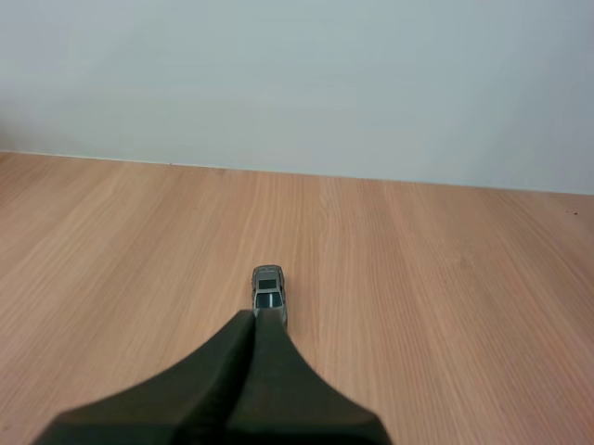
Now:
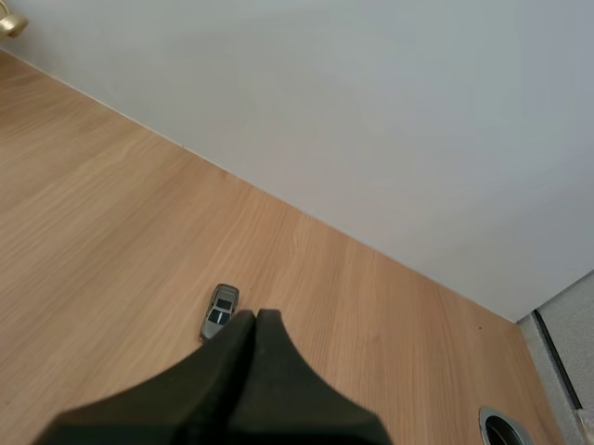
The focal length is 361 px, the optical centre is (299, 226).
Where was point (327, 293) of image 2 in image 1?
[383, 238]
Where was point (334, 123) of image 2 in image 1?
[309, 59]
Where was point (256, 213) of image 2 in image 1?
[271, 193]
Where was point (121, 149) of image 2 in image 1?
[107, 187]
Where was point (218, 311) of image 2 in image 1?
[265, 294]
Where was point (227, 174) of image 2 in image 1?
[226, 171]
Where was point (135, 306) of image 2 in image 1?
[168, 324]
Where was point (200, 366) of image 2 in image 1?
on the gripper
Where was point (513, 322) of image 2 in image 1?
out of view
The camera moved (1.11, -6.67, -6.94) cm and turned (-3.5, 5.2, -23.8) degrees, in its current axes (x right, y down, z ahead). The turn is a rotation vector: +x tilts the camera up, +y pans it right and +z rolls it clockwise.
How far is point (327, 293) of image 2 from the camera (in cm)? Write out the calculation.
In image 1: (383, 238)
Lens distortion: small
Corrected for the turn = (383, 238) rotated by (3.5, -5.2, 23.8) degrees = (343, 242)
Shift in y = 242 - 293 = -51 px
Pixels from centre = 242 - 226 = 16 px
Depth = (focal length * move down - pixels from centre * move ahead) / shift = (361 * (-6.67) - 16 * (-6.94)) / (-51) = (-2407.87 - (-111.04)) / (-51) = -2296.83 / (-51) = 45.0 cm
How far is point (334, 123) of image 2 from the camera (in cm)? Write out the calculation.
In image 1: (309, 59)
Lens distortion: small
Corrected for the turn = (309, 59) rotated by (3.5, -5.2, 23.8) degrees = (350, 45)
Shift in y = 45 - 123 = -78 px
Pixels from centre = 45 - 226 = -181 px
Depth = (focal length * move down - pixels from centre * move ahead) / shift = (361 * (-6.67) - (-181) * (-6.94)) / (-78) = (-2407.87 - 1256.14) / (-78) = -3664.01 / (-78) = 47.0 cm
